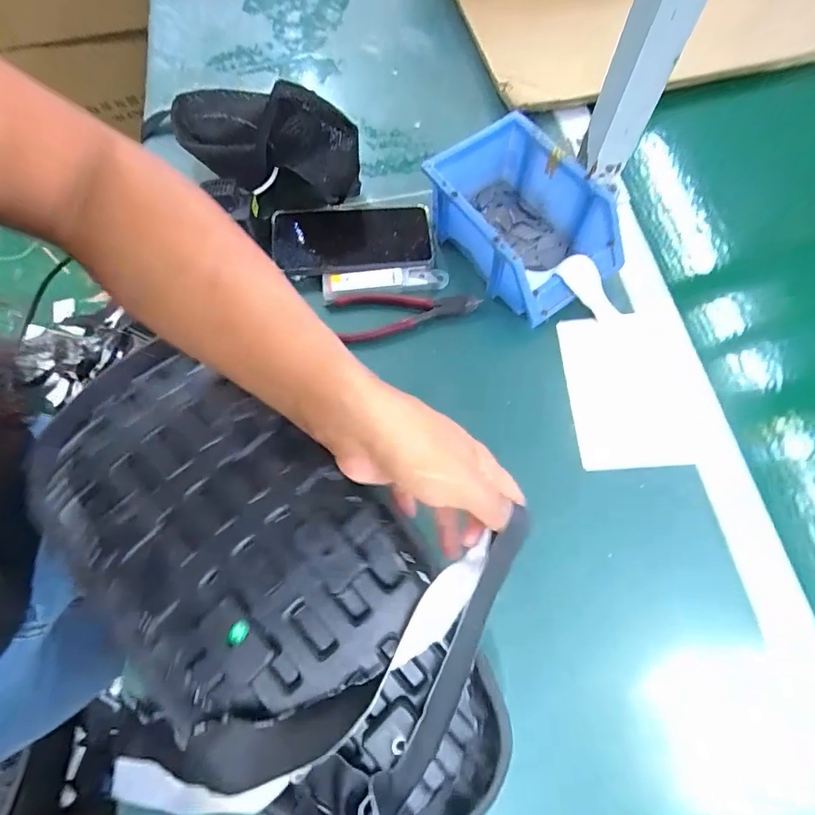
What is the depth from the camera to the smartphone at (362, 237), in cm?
48.7
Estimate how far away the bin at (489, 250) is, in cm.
45.8
